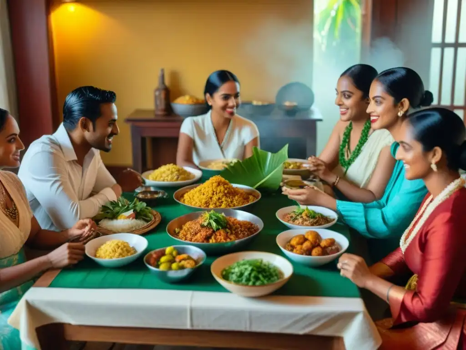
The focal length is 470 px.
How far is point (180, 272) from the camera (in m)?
1.557
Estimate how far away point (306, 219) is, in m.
2.121
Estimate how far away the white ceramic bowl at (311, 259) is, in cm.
173.3
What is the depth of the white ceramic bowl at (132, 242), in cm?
171.8
